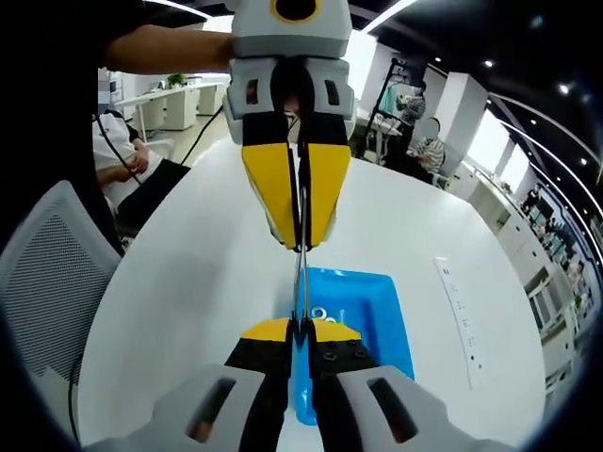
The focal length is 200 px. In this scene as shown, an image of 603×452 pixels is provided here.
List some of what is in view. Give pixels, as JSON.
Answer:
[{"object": "thin steel tweezers", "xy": [307, 283]}]

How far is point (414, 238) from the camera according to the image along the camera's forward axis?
40.1 cm

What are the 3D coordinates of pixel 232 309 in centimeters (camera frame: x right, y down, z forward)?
(-8.4, 9.4, 21.5)

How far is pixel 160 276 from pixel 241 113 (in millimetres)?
238

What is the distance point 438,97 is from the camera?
265.8 cm

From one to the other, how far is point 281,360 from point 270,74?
0.492 feet

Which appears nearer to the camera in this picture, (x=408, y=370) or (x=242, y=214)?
(x=408, y=370)

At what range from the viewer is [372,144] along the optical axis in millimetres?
2103

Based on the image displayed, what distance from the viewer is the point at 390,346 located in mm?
190

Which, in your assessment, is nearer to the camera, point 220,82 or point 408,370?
point 408,370

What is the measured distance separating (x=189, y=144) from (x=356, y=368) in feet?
9.123

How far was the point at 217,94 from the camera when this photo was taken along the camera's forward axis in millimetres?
2905

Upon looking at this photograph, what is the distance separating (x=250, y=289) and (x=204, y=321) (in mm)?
72

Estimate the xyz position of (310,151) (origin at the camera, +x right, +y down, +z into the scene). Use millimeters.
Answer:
(4, -36, 86)

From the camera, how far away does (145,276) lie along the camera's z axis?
20.5 centimetres

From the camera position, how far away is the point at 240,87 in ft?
0.296

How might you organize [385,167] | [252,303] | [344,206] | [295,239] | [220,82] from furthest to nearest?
[220,82], [385,167], [344,206], [252,303], [295,239]

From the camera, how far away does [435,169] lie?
1681mm
